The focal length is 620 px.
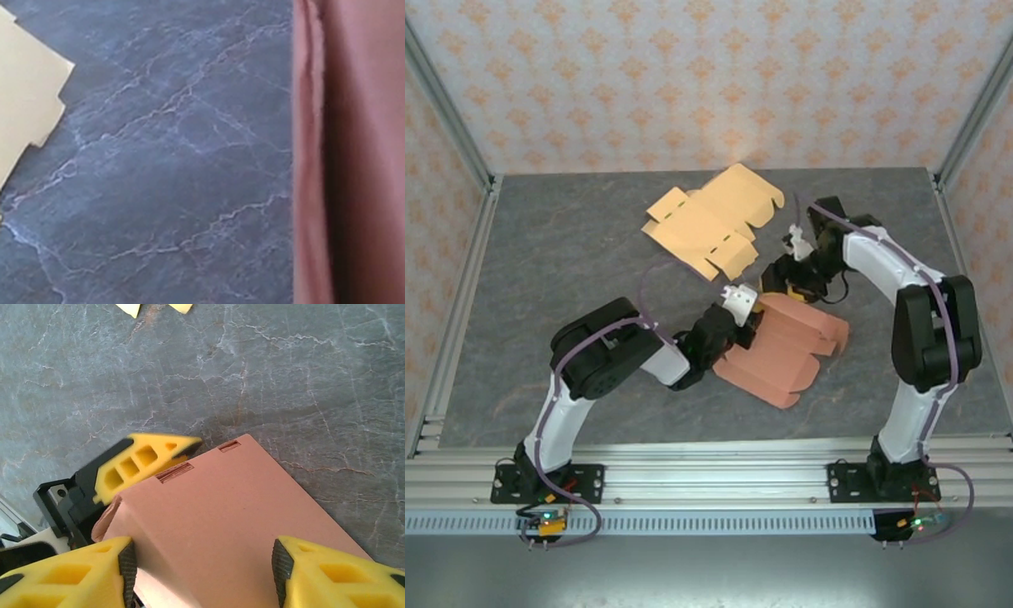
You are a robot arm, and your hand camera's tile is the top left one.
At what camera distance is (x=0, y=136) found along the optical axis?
181 millimetres

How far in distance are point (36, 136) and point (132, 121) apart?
0.029 m

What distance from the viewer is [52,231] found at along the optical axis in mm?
167

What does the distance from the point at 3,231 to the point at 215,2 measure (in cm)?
13.0

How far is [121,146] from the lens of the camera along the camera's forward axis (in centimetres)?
18.9

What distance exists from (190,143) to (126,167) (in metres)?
0.020

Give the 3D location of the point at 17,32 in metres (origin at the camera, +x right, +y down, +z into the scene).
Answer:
(-0.057, -0.037, 0.202)

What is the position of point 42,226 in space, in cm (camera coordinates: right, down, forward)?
(-4.1, 2.0, 16.8)

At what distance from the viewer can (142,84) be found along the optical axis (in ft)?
0.697

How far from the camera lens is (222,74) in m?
0.214

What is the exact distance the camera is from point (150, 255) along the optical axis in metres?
0.158

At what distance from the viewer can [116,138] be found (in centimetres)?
19.2

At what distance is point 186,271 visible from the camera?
0.153 m

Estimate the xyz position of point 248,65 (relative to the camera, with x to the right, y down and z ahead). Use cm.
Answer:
(1.7, -3.0, 21.7)

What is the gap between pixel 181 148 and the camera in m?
0.187
